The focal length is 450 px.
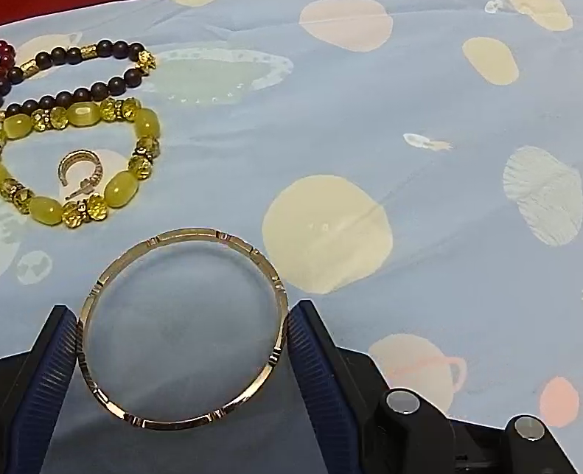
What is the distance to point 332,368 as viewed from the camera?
0.305 feet

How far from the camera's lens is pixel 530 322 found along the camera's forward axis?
151 mm

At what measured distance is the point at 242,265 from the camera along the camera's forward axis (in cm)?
15.1

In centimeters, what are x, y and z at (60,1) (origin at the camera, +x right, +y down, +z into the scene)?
(-11.7, -12.5, 19.5)

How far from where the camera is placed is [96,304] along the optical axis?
0.458ft

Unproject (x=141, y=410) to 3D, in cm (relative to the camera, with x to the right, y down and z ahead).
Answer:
(-4.3, 5.4, 12.7)

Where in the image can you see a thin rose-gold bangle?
[182,327]

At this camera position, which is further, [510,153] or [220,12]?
[220,12]

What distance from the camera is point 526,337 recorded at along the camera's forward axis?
14.9 centimetres

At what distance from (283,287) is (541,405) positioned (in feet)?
0.344

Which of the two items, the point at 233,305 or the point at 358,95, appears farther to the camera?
the point at 358,95

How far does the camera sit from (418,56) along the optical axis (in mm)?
203

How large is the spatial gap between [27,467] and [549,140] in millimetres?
227

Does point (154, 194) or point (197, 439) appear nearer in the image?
point (197, 439)

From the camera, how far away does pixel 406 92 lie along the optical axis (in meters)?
0.192

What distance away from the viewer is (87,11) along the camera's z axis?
7.91 inches

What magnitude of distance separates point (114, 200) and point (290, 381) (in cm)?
8.7

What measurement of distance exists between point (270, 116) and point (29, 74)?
0.381ft
